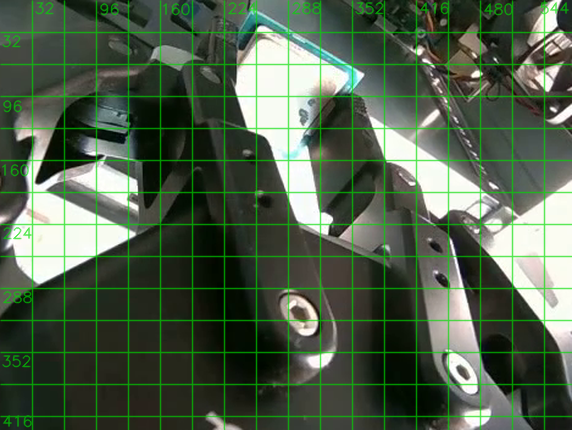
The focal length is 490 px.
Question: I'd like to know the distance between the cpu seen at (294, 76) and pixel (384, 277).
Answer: 7.2 cm.

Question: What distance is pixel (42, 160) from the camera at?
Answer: 9.2 cm.

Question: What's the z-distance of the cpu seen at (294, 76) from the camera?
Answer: 14.4 cm.

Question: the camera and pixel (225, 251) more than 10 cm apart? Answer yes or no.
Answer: No.

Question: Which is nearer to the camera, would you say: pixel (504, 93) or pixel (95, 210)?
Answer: Pixel (95, 210).

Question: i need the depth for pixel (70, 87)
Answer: 8.8 cm.

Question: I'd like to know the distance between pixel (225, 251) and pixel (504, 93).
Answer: 24.9 cm.

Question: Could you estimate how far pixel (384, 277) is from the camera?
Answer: 9.9 cm.

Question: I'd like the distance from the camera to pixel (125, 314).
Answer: 6.4 cm.

